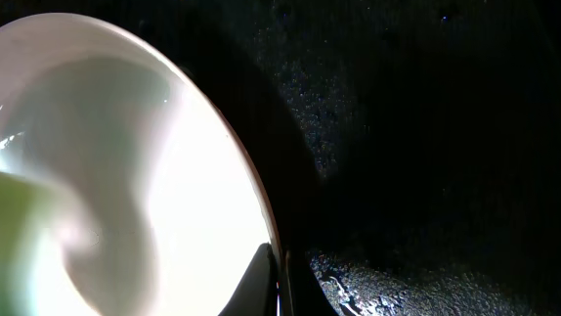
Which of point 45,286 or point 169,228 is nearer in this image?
point 169,228

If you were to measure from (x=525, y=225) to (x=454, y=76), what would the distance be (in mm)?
43

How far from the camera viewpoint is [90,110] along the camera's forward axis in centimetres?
13.1

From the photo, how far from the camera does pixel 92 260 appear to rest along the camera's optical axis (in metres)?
0.142

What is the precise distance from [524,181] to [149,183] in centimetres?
12.3

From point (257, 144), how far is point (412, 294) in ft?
0.220

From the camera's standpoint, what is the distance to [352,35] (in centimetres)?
9.2

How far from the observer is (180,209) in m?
0.122

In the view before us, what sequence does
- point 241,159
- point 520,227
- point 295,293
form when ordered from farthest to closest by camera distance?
point 241,159, point 520,227, point 295,293

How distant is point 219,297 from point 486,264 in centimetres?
8.9

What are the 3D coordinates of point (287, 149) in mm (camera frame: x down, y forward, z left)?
(-3, 104, -2)

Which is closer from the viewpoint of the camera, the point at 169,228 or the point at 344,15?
the point at 344,15

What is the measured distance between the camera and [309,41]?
9.7 cm

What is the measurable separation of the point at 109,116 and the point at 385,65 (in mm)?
107

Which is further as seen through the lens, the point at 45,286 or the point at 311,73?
the point at 45,286

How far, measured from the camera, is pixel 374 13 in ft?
0.292

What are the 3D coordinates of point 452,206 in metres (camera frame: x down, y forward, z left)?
(0.014, 0.090, -0.048)

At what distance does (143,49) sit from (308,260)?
0.097 m

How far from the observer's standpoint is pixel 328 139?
0.324 ft

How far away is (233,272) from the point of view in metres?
0.116

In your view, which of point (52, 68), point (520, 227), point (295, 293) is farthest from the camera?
point (52, 68)

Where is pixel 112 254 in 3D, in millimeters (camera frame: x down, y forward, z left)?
(42, 137, 73)

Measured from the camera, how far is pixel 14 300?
0.158 metres
